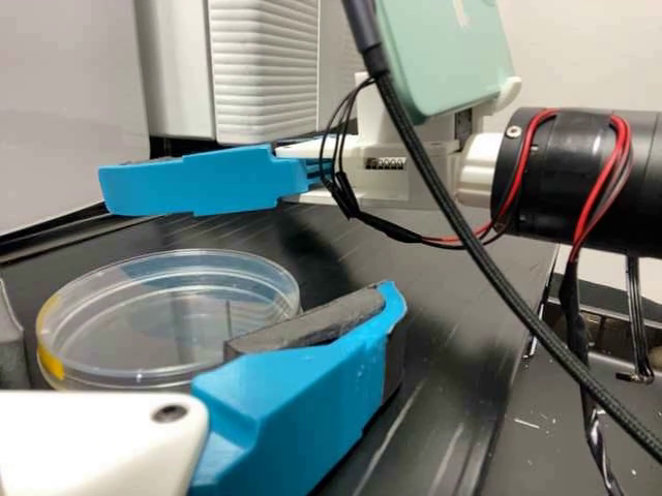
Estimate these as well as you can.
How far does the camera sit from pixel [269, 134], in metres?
0.397 metres

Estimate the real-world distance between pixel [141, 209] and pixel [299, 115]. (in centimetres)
23.9 centimetres

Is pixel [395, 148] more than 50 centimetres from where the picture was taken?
No

